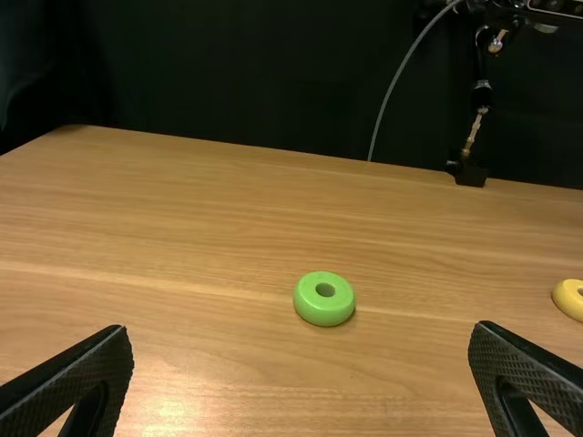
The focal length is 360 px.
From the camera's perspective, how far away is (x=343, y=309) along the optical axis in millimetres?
286

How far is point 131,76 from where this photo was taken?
26.35 inches

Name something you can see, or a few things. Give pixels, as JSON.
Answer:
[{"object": "light green ring", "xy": [324, 298]}]

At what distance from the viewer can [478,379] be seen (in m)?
0.08

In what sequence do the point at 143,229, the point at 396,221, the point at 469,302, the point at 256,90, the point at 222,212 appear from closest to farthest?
the point at 469,302, the point at 143,229, the point at 222,212, the point at 396,221, the point at 256,90

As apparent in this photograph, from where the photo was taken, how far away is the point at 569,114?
0.66 metres

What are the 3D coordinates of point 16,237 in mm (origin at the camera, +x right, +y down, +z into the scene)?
(-265, 19, 336)

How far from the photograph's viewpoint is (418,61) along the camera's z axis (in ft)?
2.05

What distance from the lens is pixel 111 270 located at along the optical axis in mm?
314

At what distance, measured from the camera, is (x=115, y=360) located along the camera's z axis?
73mm

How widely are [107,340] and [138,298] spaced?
239 mm

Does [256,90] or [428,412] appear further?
[256,90]

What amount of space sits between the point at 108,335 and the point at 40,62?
66.8 centimetres

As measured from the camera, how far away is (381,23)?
1.963 ft

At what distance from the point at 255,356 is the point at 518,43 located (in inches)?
26.73

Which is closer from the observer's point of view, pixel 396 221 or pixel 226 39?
pixel 396 221

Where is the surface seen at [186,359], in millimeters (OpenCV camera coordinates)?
(-76, 100, 250)

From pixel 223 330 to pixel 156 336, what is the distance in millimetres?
49
